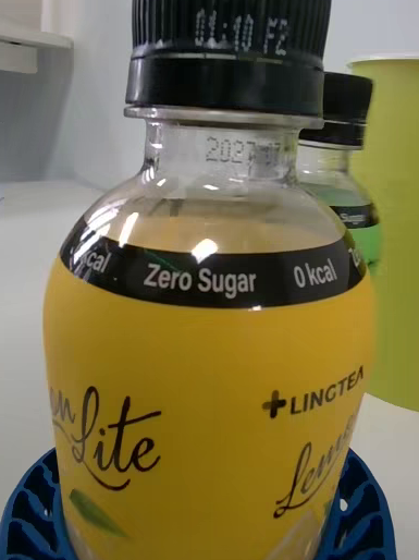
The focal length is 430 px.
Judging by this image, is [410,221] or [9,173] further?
[9,173]

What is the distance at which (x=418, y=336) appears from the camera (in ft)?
0.983

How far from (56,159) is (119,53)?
0.936 ft

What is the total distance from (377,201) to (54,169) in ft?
2.625

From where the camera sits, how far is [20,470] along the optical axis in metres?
0.226

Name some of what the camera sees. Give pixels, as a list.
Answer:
- yellow bottle (207, 380)

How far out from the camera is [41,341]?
1.123 ft

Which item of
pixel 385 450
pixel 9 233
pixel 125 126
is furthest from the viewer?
pixel 125 126

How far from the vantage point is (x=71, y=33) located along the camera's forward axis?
0.784 metres

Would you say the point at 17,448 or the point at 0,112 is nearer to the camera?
the point at 17,448

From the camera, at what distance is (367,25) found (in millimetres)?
440

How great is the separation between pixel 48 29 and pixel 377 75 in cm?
76.4

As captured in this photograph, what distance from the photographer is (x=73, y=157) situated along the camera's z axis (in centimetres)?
87.7

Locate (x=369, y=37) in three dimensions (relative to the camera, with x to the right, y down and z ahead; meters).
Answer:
(0.161, -0.244, 0.441)

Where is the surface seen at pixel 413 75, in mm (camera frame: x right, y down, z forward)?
(118, -119, 254)

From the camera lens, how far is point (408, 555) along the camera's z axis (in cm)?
21.1

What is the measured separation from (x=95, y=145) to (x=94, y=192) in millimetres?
91

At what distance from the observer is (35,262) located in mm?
486
